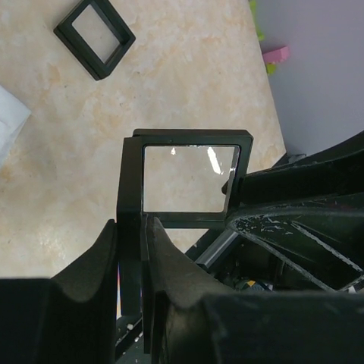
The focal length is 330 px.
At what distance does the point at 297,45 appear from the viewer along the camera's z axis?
0.661 m

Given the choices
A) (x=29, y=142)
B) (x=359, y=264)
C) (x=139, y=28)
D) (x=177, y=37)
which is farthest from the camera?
(x=177, y=37)

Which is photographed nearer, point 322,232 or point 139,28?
point 322,232

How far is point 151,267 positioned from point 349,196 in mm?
137

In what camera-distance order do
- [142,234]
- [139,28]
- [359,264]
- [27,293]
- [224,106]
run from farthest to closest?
[224,106]
[139,28]
[359,264]
[142,234]
[27,293]

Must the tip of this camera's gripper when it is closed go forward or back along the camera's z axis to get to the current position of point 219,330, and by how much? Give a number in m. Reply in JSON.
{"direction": "back", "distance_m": 0.112}

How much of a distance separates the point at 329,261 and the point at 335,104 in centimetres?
54.3

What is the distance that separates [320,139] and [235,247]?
0.335 m

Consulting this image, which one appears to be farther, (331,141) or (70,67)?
(331,141)

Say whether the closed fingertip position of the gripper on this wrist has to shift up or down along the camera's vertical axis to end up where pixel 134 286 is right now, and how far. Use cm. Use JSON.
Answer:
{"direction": "down", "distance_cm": 2.5}

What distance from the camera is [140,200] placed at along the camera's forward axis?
0.441 feet

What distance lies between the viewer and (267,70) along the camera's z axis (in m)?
0.710

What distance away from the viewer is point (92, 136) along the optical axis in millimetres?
353

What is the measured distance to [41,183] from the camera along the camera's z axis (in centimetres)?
30.8

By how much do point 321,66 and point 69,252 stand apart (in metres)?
0.578

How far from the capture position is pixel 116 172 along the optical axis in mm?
377

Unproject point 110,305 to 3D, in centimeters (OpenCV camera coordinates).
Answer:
(-1.8, 3.0, 7.8)

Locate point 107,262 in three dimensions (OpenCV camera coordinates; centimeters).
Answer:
(-2.1, 2.3, 9.1)

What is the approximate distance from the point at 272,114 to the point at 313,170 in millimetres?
468

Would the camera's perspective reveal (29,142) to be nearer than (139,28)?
Yes

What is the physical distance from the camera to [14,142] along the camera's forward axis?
0.288 meters

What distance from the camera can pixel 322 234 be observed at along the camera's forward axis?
204mm

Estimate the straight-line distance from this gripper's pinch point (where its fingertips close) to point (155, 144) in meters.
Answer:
0.058

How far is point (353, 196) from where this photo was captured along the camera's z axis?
18.6cm

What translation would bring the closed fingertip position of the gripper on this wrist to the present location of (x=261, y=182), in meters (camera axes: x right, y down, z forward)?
(0.071, -0.019, 0.072)

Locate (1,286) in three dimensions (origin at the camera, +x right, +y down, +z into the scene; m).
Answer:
(-0.018, 0.011, 0.031)
